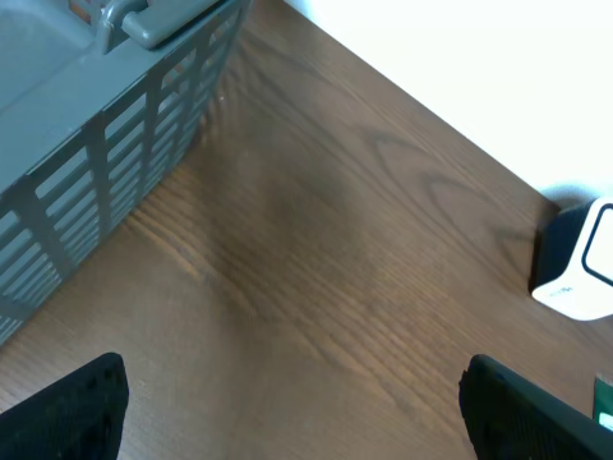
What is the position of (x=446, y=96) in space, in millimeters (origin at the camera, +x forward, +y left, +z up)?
(528, -175, 168)

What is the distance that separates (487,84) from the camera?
0.489 metres

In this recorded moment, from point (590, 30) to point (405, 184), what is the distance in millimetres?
226

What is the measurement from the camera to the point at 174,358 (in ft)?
1.128

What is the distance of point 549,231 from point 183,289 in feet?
1.462

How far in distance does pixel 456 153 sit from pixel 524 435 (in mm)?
510

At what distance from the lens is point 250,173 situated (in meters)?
0.427

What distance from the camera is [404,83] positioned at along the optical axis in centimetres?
54.1

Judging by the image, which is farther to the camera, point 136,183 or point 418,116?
point 418,116

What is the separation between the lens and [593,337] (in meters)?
0.519

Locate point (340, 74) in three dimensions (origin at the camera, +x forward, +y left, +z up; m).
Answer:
(0.517, -0.041, 0.193)

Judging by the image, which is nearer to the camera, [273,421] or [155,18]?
[155,18]

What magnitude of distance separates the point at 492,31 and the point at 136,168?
0.397 m

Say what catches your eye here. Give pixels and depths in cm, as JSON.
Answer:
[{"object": "scanner", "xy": [591, 260], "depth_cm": 46.2}, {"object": "grey slatted basket", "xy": [33, 166], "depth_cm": 10.7}]

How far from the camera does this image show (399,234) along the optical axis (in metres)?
0.468

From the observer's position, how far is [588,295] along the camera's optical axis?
1.536 ft

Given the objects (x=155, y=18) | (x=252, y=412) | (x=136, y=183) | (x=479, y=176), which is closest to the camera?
(x=155, y=18)

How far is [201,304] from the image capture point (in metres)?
0.366
